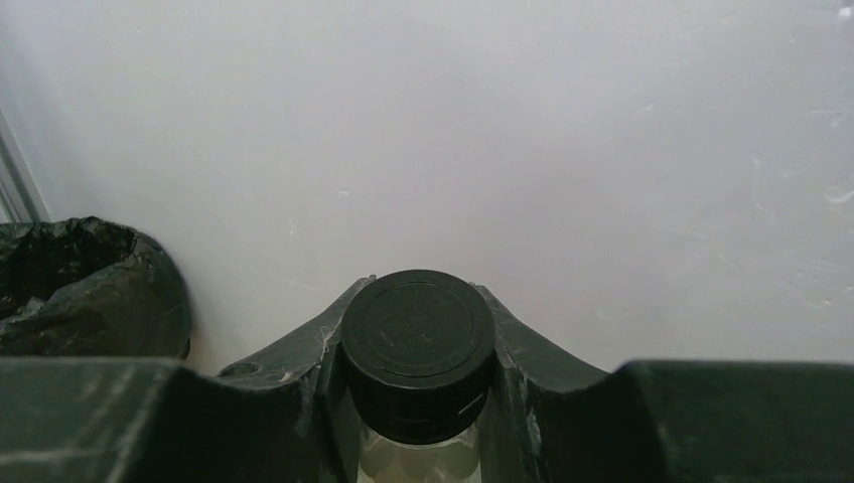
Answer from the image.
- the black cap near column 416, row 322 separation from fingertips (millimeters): 55
